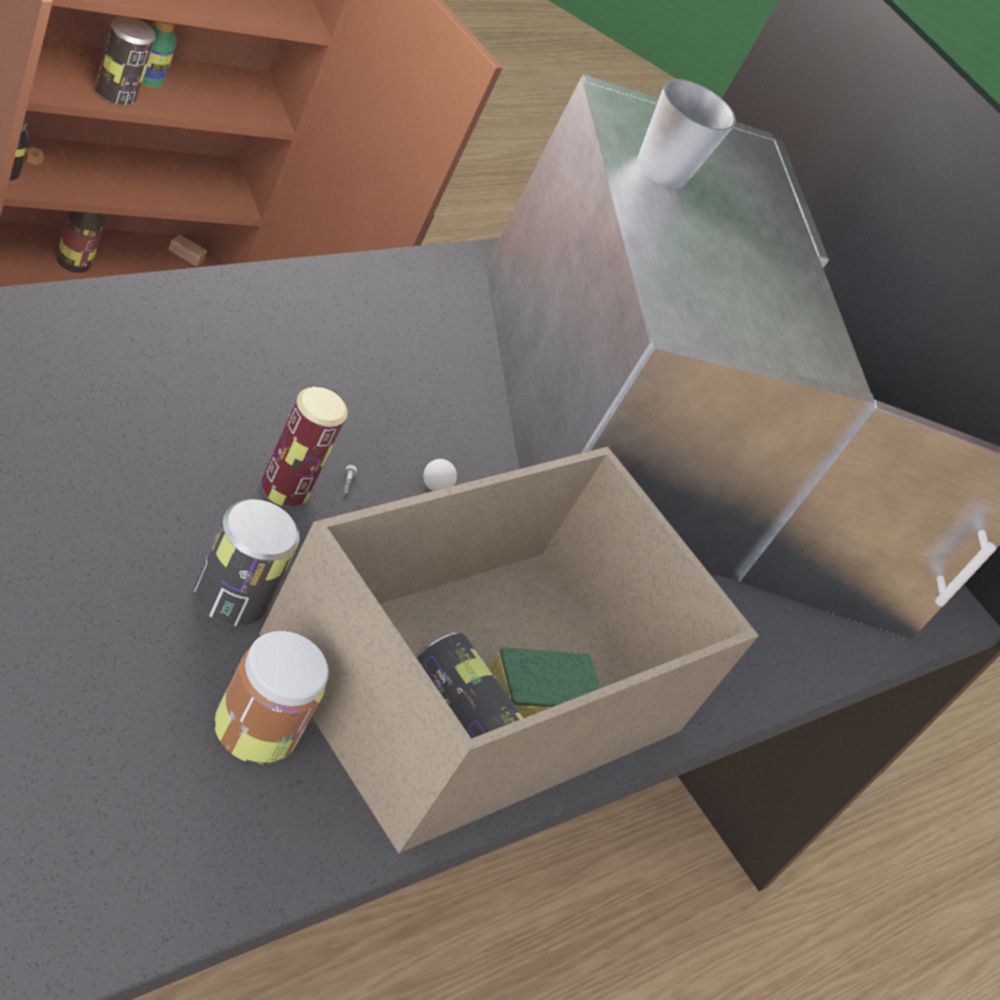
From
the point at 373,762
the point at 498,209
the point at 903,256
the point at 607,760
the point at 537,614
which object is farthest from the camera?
the point at 498,209

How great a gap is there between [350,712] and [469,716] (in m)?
0.122

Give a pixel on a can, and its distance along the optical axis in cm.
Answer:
(303,447), 163.6 cm

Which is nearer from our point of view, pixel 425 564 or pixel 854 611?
pixel 425 564

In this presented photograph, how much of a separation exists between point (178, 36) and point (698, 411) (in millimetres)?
1350

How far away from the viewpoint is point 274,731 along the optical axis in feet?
4.696

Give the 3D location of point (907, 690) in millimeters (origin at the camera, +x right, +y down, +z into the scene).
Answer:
(552, 258, 2190)

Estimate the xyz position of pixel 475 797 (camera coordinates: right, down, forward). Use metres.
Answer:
(-0.022, 0.271, 1.472)

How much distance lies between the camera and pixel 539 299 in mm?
1935

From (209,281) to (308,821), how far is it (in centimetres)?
72.3

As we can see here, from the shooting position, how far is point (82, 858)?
52.82 inches

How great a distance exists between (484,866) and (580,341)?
0.871 meters

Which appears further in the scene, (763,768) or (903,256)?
(763,768)

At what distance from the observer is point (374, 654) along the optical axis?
4.705ft

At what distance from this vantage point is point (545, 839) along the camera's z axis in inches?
93.69

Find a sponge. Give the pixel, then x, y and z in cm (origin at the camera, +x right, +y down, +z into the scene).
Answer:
[543,677], at (4.4, 17.8, 162.5)

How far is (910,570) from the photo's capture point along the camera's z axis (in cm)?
188.3

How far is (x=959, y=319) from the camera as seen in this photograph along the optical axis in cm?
202.6

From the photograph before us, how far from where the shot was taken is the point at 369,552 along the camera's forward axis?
155.5 centimetres
